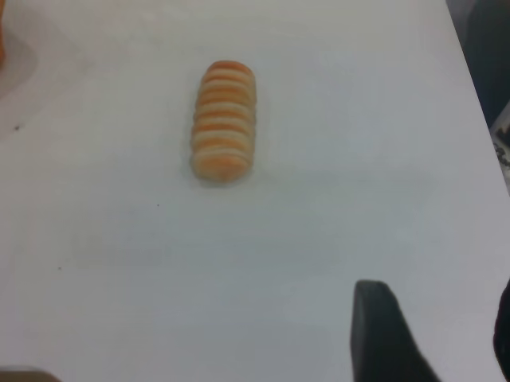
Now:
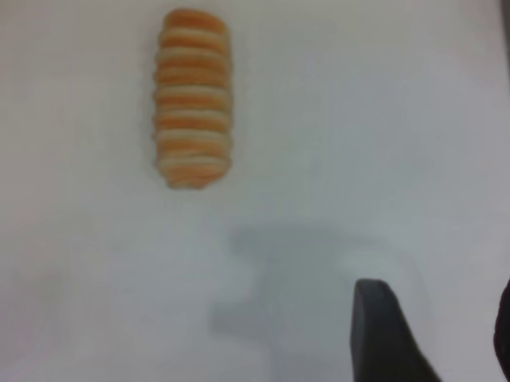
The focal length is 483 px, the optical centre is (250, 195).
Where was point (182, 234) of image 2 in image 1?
[208, 221]
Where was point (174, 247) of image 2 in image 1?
[201, 232]
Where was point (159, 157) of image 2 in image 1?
[194, 153]
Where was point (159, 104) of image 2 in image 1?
[197, 119]
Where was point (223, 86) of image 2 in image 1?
[248, 106]
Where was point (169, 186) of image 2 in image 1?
[199, 182]
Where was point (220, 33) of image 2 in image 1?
[247, 75]
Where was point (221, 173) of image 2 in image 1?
[244, 164]
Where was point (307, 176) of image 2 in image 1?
[318, 183]
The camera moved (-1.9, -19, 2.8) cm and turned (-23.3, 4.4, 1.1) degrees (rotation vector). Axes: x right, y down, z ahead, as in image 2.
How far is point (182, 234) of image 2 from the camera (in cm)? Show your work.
Match in image 1: (208, 221)
Lens distortion: small
Without the rotation = (208, 221) rotated by (23.3, -4.4, -1.1) degrees = (164, 18)
Parallax in y = 18 - 234 = -216 px
Pixels from centre = 18 - 195 = -177 px
Depth = (focal length × move down - pixels from centre × move ahead) / parallax = (483 × (-19) - (-177) × 2.8) / (-216) = (-9177 - (-495.6)) / (-216) = -8681.4 / (-216) = 40.2 cm
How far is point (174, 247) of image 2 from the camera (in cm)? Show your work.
Match in image 1: (201, 232)
Lens distortion: small
Without the rotation = (201, 232) rotated by (23.3, -4.4, -1.1) degrees = (158, 30)
Parallax in y = 30 - 247 = -217 px
Pixels from centre = 30 - 195 = -165 px
Depth = (focal length × move down - pixels from centre × move ahead) / parallax = (483 × (-19) - (-165) × 2.8) / (-217) = (-9177 - (-462)) / (-217) = -8715 / (-217) = 40.2 cm
